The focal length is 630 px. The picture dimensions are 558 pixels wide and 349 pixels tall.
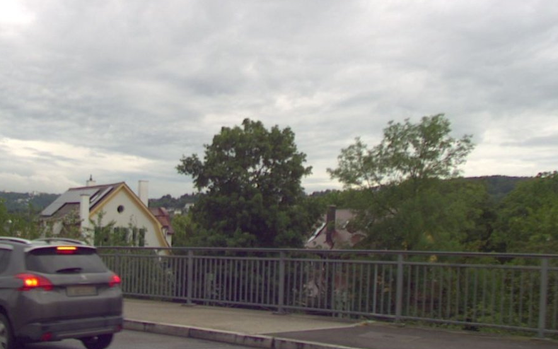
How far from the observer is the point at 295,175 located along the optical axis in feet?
111

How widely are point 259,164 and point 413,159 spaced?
31.2 feet

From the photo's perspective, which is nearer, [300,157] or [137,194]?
[300,157]

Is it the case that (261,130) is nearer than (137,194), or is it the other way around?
(261,130)

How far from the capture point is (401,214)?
36.9 m

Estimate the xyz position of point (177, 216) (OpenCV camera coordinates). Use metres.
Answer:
(-11.89, 4.77, 72.66)

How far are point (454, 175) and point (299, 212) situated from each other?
988 centimetres

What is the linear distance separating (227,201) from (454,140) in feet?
47.9

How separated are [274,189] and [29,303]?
84.7ft

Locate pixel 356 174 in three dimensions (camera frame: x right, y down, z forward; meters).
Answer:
(4.68, 0.05, 40.65)

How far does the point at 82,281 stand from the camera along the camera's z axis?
662 cm

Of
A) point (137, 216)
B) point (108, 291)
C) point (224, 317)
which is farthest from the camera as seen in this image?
point (137, 216)

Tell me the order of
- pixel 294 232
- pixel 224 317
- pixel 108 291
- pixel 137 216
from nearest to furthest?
pixel 108 291
pixel 224 317
pixel 294 232
pixel 137 216

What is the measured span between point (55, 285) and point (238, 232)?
979 inches

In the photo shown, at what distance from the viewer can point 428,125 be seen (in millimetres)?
40302

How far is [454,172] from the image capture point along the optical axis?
127ft

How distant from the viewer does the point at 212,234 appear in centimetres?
3199

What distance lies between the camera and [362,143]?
3809cm

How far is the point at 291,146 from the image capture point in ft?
118

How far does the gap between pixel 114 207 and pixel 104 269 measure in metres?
40.6

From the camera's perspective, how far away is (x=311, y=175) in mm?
34525

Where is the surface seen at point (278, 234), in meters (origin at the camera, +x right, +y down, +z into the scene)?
(-0.08, 2.95, 32.16)
